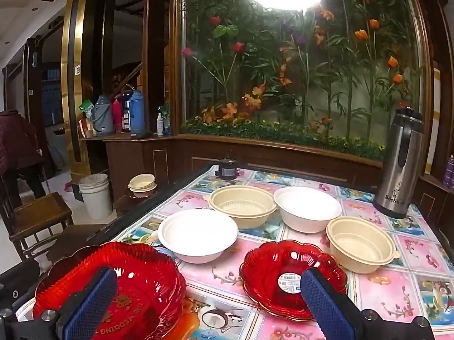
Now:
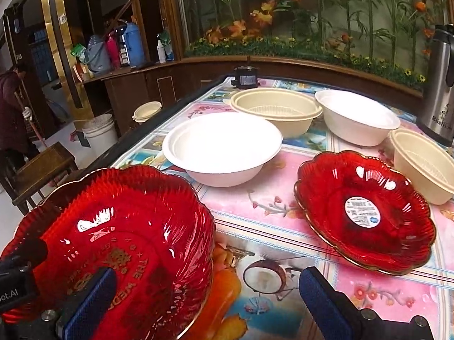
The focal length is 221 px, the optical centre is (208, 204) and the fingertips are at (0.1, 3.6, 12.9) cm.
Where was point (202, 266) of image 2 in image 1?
[177, 307]
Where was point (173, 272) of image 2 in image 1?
[159, 312]
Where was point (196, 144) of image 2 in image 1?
[181, 233]
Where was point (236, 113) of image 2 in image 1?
[210, 210]
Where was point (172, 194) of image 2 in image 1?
[162, 265]
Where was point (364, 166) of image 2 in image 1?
[298, 252]
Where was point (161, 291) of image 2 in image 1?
[151, 322]
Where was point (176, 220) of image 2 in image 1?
[164, 281]
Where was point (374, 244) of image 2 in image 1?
[294, 304]
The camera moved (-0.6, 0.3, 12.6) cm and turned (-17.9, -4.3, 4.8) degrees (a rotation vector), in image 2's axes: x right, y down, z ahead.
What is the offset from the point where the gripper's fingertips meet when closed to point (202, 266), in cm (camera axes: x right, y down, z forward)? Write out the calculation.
In image 1: (177, 307)
Lens distortion: too large to triangulate
Estimated depth: about 14.1 cm
Right of the camera = (x - centre x) * depth / focal length = (202 - 208) * 14.1 / 221 = -0.4 cm
Down from the camera = (y - centre y) * depth / focal length = (266 - 204) * 14.1 / 221 = 4.0 cm
From the fingertips = (right, down, depth) - fingertips = (-0.4, 4.0, 14.1) - (0.1, 3.6, 12.9) = (-0.5, 0.4, 1.2) cm
Is that point where the fingertips would close? maybe
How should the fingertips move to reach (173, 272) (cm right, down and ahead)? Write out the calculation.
In image 1: (159, 312)
Lens distortion: too large to triangulate
Estimated depth: about 17.1 cm
Right of the camera: about -2.8 cm
Down from the camera: about 5.5 cm
From the fingertips = (right, down, depth) - fingertips = (-2.8, 5.5, 17.1) - (0.1, 3.6, 12.9) = (-2.9, 1.9, 4.2) cm
Is that point where the fingertips would close? no
